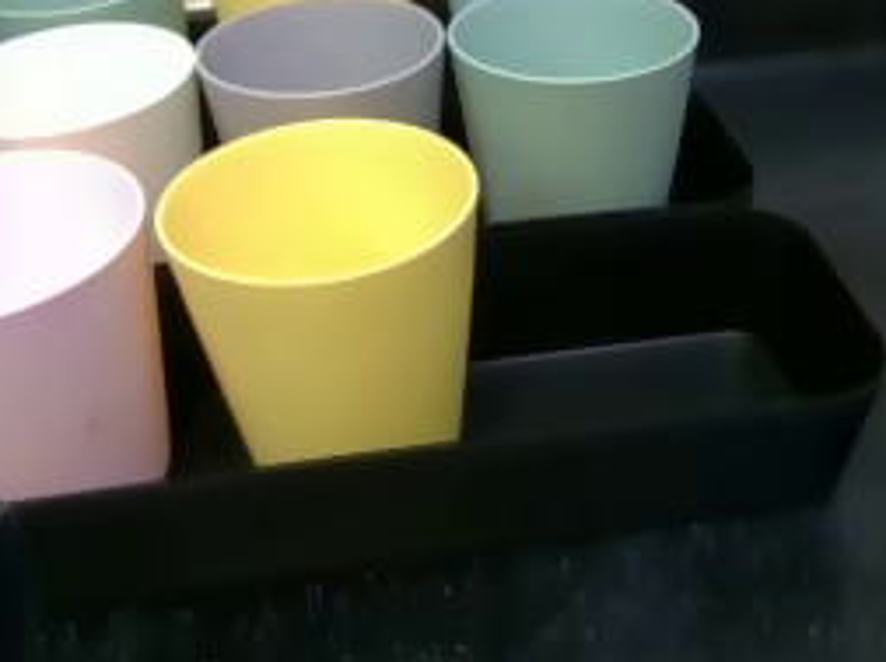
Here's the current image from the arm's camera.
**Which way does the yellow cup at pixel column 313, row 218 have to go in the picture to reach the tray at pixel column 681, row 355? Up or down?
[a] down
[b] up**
[a] down

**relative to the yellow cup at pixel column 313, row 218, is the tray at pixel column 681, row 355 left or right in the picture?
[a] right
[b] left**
[a] right

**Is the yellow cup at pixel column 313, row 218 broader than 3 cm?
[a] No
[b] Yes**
[b] Yes

